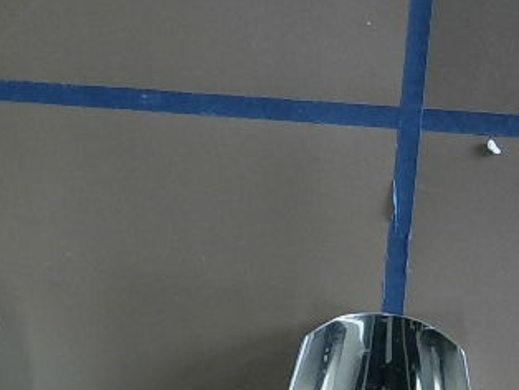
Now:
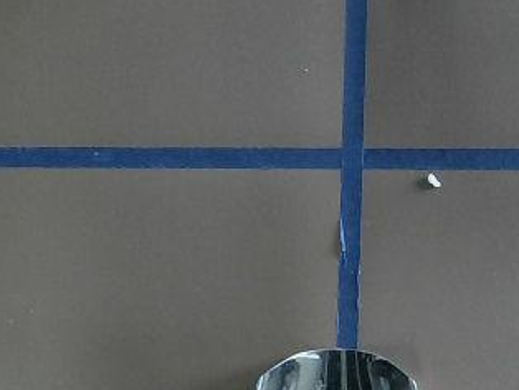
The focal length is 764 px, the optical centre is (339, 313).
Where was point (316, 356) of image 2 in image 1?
[362, 319]
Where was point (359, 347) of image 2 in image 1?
[406, 314]
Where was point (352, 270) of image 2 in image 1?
[403, 234]
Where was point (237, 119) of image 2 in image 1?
[293, 70]
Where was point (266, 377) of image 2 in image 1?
[311, 338]
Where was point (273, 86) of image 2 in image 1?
[333, 38]
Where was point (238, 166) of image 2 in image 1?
[292, 118]
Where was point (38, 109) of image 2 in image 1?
[87, 46]
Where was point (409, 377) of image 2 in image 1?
[458, 348]
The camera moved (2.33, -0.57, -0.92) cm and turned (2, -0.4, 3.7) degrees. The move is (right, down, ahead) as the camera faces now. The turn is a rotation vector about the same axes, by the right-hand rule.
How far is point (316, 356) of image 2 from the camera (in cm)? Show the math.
Match in image 1: (362, 319)
Lens distortion: small
With the camera's turn undone = (362, 319) rotated by (-2, 0.4, -3.7) degrees = (369, 344)
Disparity in x = 369 - 316 = 53 px
Pixels from centre = 369 - 339 = 30 px
Depth = (focal length × move right - pixels from centre × move ahead) / disparity = (764 × 2.33 - 30 × (-0.92)) / 53 = (1780.12 - (-27.6)) / 53 = 1807.72 / 53 = 34.1 cm
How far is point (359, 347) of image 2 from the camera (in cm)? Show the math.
Match in image 1: (406, 314)
Lens distortion: small
With the camera's turn undone = (406, 314) rotated by (-2, 0.4, -3.7) degrees = (412, 336)
Disparity in x = 412 - 359 = 53 px
Pixels from centre = 412 - 339 = 73 px
Depth = (focal length × move right - pixels from centre × move ahead) / disparity = (764 × 2.33 - 73 × (-0.92)) / 53 = (1780.12 - (-67.16)) / 53 = 1847.28 / 53 = 34.9 cm
